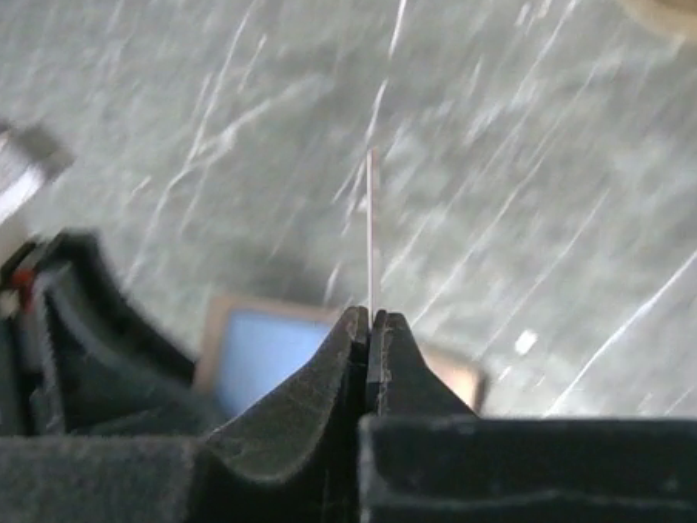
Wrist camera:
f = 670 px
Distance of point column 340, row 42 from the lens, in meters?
0.362
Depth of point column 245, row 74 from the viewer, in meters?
0.413
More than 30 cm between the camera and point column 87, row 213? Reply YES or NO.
YES
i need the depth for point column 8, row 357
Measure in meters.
0.305
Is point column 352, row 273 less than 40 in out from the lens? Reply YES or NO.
YES
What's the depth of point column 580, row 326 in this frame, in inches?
10.8
